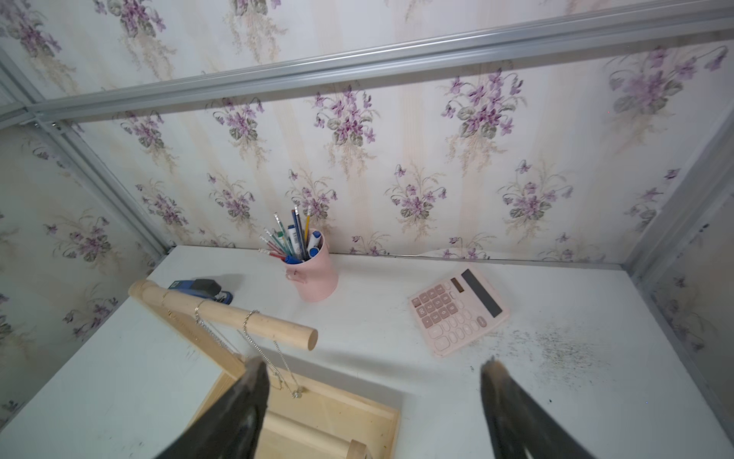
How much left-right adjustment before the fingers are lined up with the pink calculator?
Right 15.6 centimeters
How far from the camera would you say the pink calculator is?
46.6 centimeters
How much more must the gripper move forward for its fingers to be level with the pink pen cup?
34.9 centimeters
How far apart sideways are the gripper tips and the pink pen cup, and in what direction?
Left 11.1 centimeters
